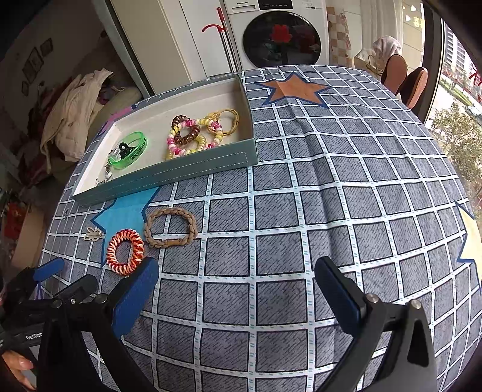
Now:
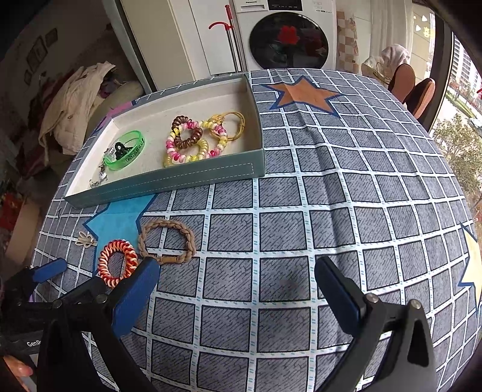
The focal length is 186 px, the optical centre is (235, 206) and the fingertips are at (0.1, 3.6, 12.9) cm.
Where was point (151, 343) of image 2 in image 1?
[157, 324]
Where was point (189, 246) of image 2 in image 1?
[191, 228]
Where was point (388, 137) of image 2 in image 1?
[376, 124]
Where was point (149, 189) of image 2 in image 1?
[153, 182]
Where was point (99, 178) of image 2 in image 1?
[105, 176]
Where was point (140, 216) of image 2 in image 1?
[145, 207]
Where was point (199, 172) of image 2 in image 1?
[198, 163]
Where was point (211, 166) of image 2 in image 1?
[208, 156]
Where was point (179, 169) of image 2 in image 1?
[180, 161]
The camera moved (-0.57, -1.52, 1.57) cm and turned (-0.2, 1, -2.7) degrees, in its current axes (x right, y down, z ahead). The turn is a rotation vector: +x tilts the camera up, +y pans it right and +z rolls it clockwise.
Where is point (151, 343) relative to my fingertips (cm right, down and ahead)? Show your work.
Same point in image 1: (157, 324)
Lens distortion: too large to triangulate
Estimated depth: about 11.2 cm
Right of the camera: about -7.1 cm
Down from the camera: about 11.6 cm
From the fingertips = (right, down, depth) - fingertips = (-7.1, 11.6, 11.2) - (0.1, 3.6, 12.9) = (-7.2, 8.0, -1.7) cm
Would the fingertips close on that exact spot? no
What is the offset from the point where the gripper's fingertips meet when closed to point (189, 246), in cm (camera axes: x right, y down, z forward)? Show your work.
Same point in image 1: (191, 228)
Lens distortion: small
Corrected for the turn = (191, 228) rotated by (0.2, -1, 2.7) degrees = (187, 225)
Disparity in y = 225 - 246 = -21 px
Pixels from centre = 225 - 206 = 19 px
Depth = (focal length * move down - pixels from centre * move ahead) / disparity = (186 * (-1.52) - 19 * 1.57) / (-21) = (-282.72 - 29.83) / (-21) = -312.55 / (-21) = 14.9 cm
Right of the camera: about -3.9 cm
Down from the camera: about 3.3 cm
From the fingertips = (right, down, depth) - fingertips = (-3.9, 3.3, 14.9) - (0.1, 3.6, 12.9) = (-4.0, -0.3, 2.0) cm
Would the fingertips close on that exact spot? no
